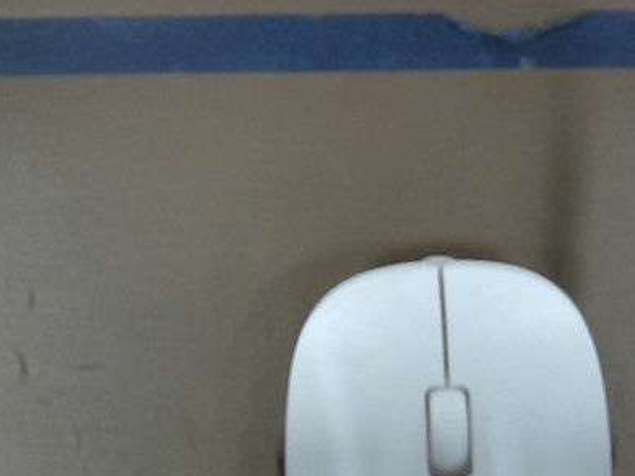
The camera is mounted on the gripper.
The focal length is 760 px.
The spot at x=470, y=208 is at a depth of 13.9cm.
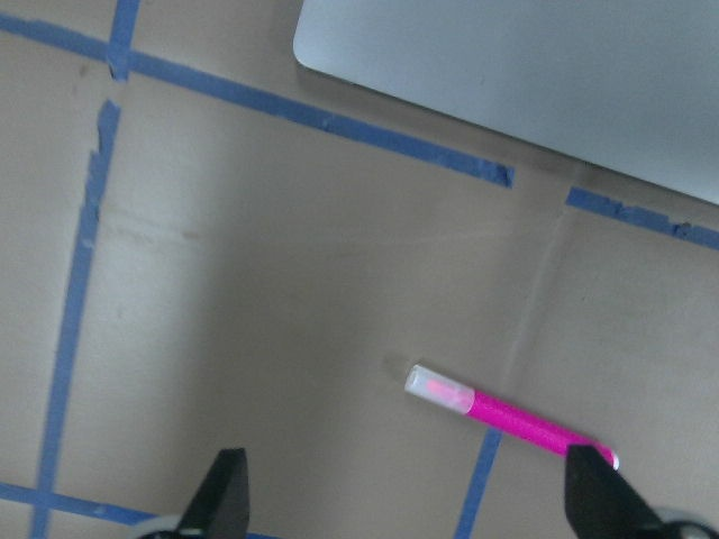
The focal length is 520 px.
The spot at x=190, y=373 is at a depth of 28.5cm.
